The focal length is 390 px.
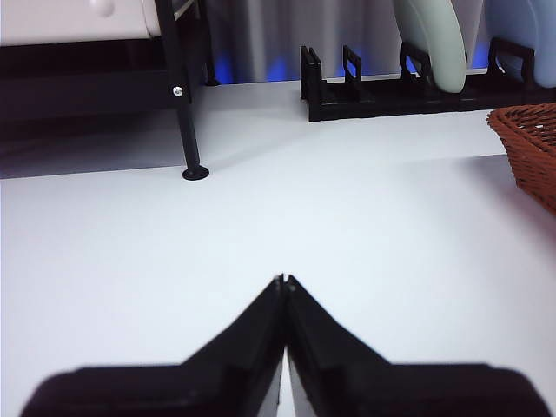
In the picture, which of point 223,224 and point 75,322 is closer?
point 75,322

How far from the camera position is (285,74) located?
29.66 inches

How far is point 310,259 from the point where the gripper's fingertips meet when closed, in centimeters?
17.7

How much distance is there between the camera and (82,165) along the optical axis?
0.460 meters

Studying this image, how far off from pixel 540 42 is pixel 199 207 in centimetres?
48.8

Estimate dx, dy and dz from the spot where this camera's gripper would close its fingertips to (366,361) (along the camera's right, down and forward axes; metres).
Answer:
(0.016, 0.003, -0.054)

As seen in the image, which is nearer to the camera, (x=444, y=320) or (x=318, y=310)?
(x=318, y=310)

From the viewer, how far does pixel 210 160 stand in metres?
0.460

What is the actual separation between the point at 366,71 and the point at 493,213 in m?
0.493

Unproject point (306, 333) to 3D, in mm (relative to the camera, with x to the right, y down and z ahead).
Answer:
(5, 28, 90)

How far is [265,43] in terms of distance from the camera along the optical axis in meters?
0.716

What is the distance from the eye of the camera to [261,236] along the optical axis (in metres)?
0.334

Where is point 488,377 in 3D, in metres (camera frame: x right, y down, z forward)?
(0.028, 0.023, 0.055)

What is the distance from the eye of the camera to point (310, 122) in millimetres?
549

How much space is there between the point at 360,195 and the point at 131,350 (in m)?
0.240

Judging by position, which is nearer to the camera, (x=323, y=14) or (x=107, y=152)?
(x=107, y=152)

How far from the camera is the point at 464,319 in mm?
254

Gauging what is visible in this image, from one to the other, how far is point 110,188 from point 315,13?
48.5cm

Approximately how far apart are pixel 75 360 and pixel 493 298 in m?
0.270

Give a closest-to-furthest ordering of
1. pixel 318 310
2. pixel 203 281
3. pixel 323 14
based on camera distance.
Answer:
1. pixel 318 310
2. pixel 203 281
3. pixel 323 14

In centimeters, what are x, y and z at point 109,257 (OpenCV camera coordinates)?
(-14.2, 3.9, 31.9)

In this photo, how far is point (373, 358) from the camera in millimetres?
80

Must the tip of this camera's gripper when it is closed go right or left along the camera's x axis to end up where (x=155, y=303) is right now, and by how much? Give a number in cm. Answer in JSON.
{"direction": "left", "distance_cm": 8.9}

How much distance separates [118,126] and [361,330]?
462mm

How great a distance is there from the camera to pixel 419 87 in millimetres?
573

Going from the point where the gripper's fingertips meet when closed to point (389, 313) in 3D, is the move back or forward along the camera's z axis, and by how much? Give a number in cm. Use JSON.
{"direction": "forward", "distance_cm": 12.8}

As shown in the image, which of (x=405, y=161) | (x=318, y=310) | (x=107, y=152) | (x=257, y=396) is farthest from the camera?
(x=107, y=152)
